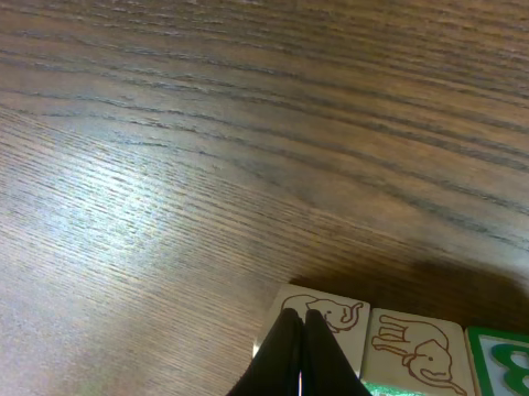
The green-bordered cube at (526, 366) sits 2.6in from the gripper's fingertips.
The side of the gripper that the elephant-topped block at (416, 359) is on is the right.
